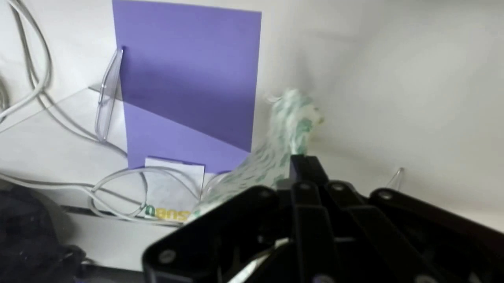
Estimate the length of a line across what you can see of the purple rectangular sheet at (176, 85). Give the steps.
Actual size ≈ 25.7 cm
Opposite edges: (121, 83), (255, 90)
Size in pixels = √((255 − 121)² + (90 − 83)²) = 134 px
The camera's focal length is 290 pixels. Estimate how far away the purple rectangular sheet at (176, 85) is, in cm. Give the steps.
Distance from the camera = focal length × actual size ÷ size in pixels = 290 × 25.7 ÷ 134 = 55.6 cm
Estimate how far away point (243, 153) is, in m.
0.608
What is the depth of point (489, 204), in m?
0.654
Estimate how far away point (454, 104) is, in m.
0.560
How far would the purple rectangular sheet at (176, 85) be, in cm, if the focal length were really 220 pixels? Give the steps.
Distance from the camera = focal length × actual size ÷ size in pixels = 220 × 25.7 ÷ 134 = 42.2 cm
